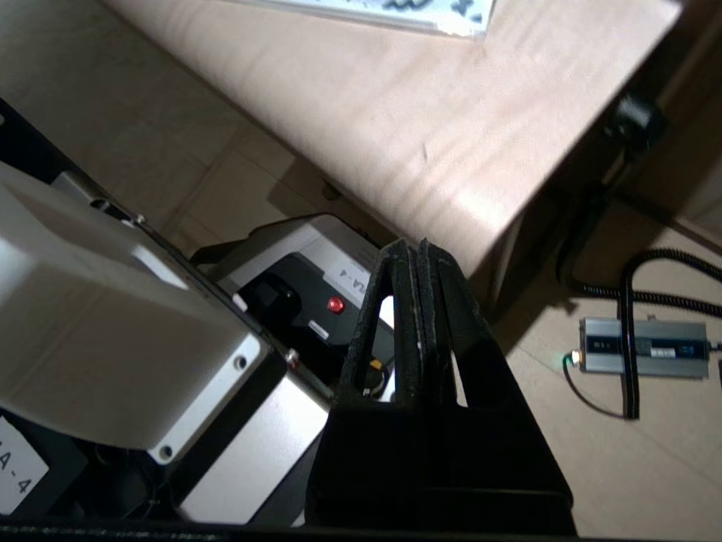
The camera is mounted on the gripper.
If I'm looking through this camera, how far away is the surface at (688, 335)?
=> roughly 93.7 centimeters
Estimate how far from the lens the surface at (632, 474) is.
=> roughly 95.2 centimeters
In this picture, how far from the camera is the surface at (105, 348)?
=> roughly 30.9 centimeters
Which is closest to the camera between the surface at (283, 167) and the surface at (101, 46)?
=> the surface at (283, 167)
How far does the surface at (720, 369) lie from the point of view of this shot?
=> roughly 93.5 centimeters
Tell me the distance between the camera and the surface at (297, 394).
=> roughly 38.6 centimeters
